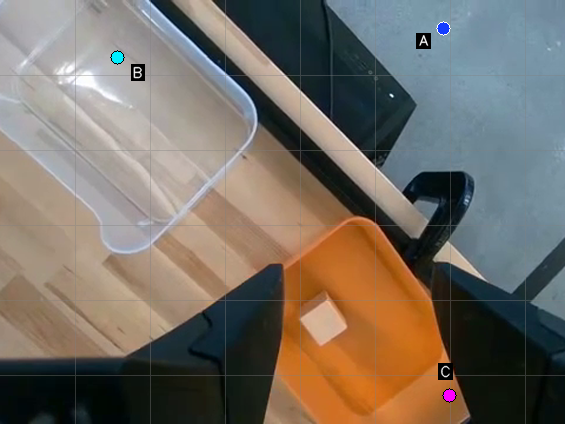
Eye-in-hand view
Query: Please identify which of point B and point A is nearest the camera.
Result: Point B
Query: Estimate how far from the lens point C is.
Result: ~355 mm
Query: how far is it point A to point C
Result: ~1143 mm
